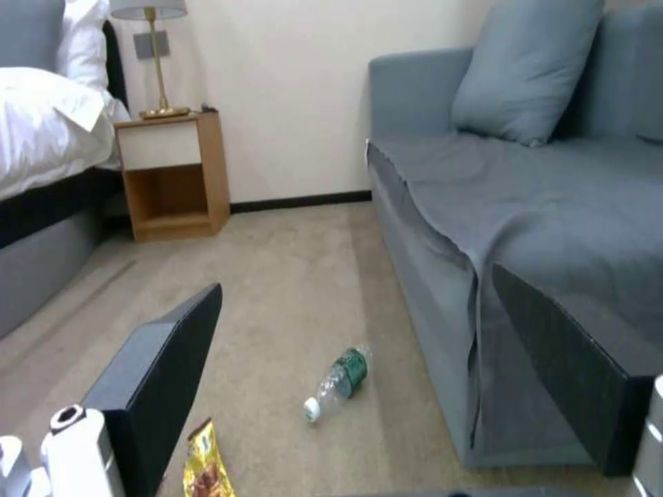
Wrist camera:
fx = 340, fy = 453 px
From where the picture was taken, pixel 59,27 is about 1526 mm away.
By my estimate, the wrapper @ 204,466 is 586 mm from the camera.
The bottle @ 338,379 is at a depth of 696 mm.
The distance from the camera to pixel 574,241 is 431 mm.
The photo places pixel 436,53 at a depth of 1632 mm.
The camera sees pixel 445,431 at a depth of 628 mm.
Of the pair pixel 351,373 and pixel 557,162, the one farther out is pixel 557,162.
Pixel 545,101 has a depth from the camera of 1046 mm.
